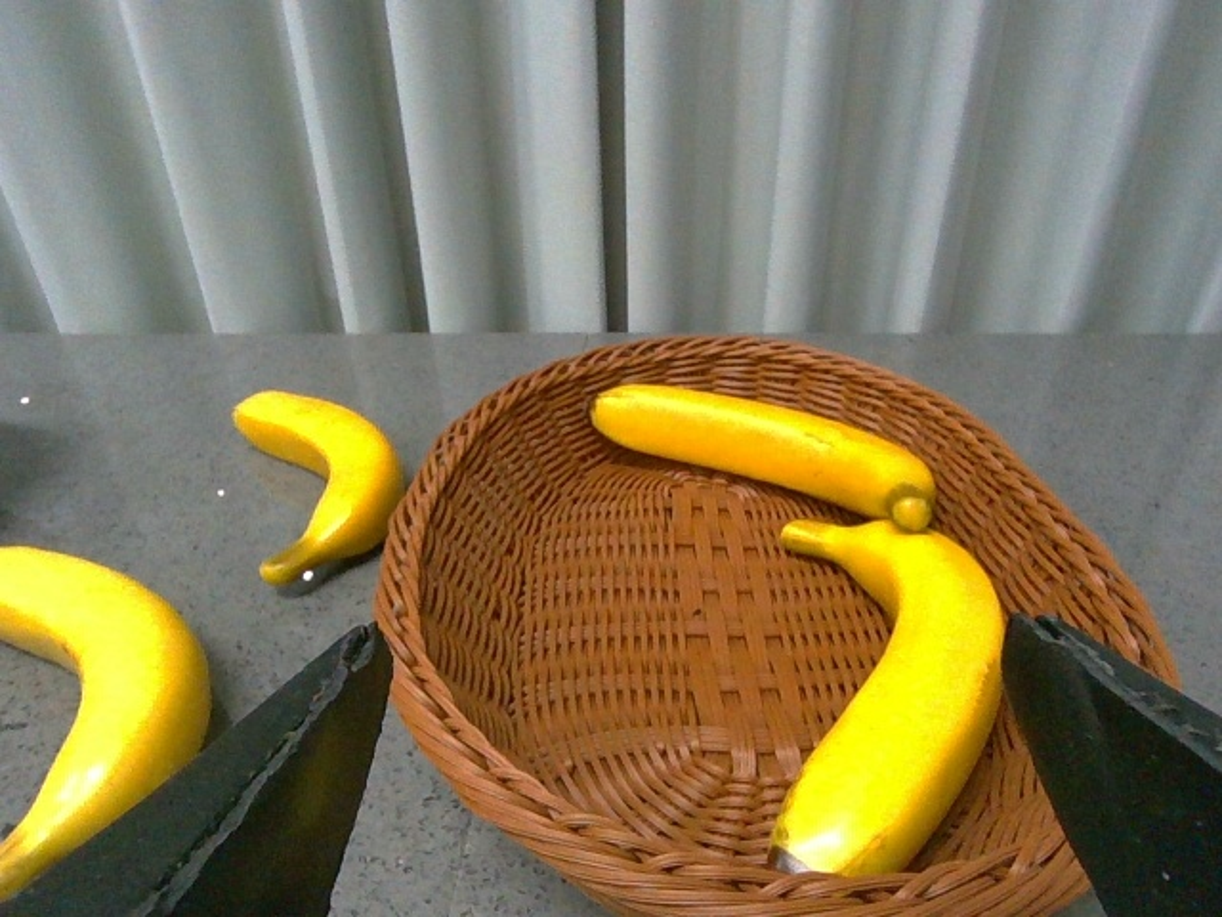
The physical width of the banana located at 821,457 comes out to 39mm.
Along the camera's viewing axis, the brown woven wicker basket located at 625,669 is 295mm out.
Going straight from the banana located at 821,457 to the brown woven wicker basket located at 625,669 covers 144mm.
